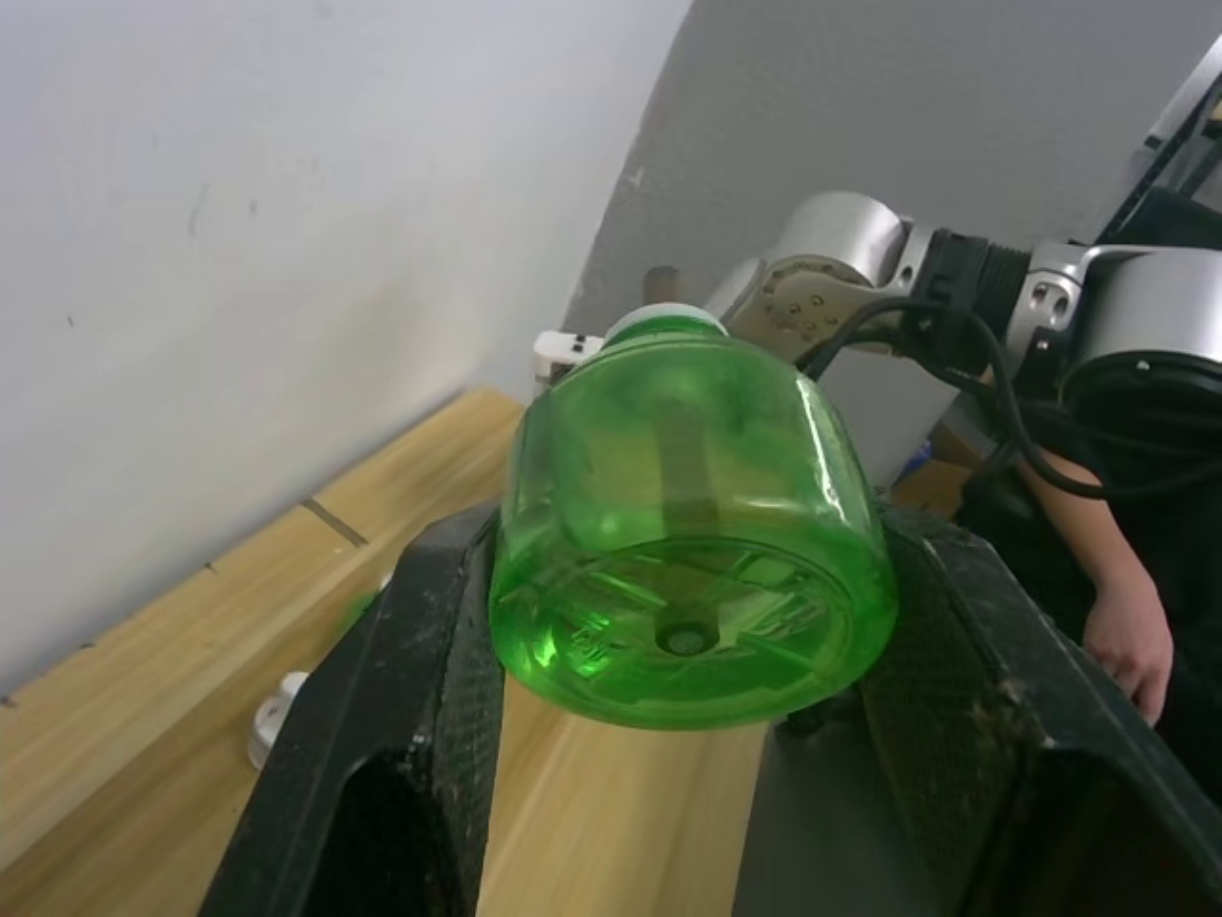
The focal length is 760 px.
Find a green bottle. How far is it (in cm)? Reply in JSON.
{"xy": [694, 577], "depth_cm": 7.7}
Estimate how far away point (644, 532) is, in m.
0.074
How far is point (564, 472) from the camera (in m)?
0.082
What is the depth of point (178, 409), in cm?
30.7
